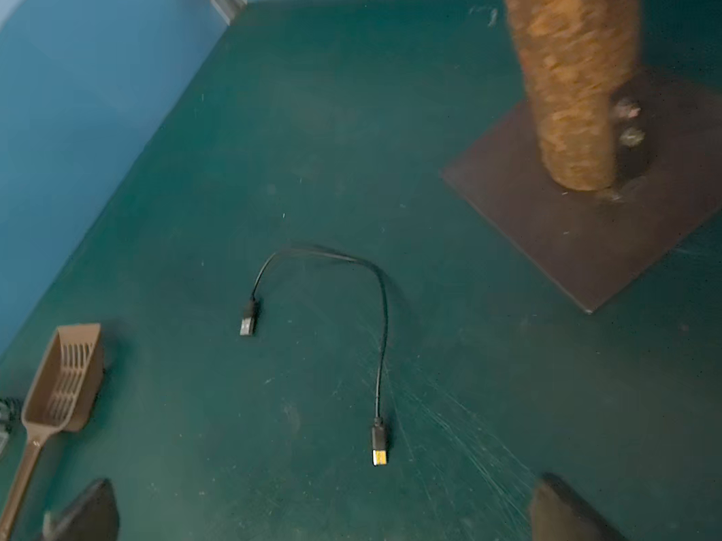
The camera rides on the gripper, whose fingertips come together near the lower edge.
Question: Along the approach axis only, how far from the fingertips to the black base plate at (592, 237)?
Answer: 0.188 m

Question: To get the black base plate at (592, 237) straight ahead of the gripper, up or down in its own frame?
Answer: down

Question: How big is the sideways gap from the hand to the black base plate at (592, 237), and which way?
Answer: 0.165 m right

